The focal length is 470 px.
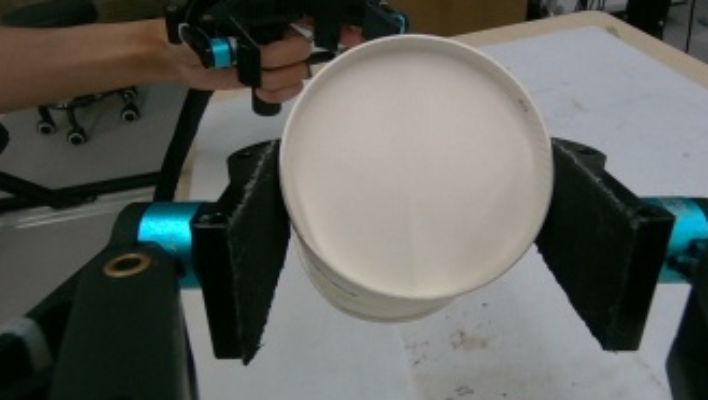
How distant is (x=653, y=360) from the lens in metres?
0.247

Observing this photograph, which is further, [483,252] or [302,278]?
[302,278]

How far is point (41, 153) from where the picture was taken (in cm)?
177.9

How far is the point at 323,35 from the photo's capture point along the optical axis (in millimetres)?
326

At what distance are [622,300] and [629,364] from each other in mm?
215

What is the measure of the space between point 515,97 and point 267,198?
5.6 cm

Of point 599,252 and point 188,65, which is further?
point 188,65

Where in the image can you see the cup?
[416,173]

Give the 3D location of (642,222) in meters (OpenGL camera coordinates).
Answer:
(0.045, -0.003, -0.070)

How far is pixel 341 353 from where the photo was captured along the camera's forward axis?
28.0 centimetres

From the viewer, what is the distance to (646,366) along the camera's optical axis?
0.804 ft

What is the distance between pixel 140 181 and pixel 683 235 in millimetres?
1597

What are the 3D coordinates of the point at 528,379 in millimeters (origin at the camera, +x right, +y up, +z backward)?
(95, -98, -250)

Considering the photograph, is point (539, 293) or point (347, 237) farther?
point (539, 293)

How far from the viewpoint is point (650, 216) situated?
0.071 m

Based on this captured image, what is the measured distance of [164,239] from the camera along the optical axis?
81 millimetres

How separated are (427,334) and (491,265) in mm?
202

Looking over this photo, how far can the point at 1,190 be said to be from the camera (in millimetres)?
1409
